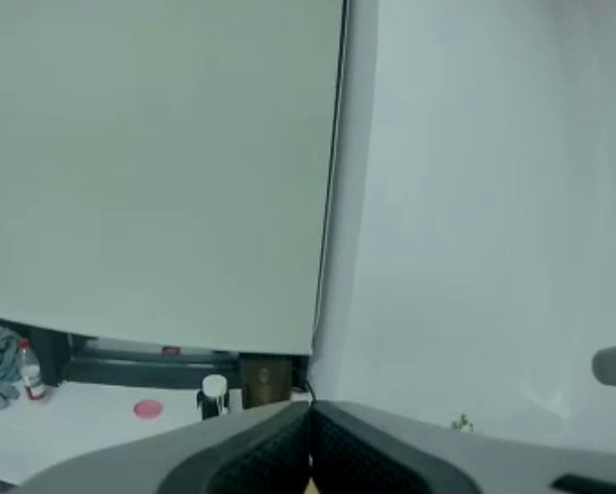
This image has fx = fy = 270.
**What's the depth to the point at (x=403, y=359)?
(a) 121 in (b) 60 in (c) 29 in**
c

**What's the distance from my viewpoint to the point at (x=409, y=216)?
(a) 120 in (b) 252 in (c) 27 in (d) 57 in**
c

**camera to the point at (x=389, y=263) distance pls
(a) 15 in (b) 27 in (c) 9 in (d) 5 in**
b

